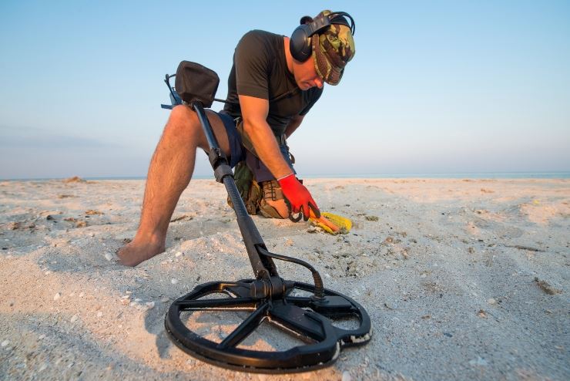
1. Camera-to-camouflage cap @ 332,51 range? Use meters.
1.29
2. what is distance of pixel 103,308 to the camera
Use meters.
0.82
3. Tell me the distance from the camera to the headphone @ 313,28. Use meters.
1.29
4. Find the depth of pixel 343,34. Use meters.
1.30
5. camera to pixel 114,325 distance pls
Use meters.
0.76
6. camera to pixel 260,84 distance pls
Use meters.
1.31
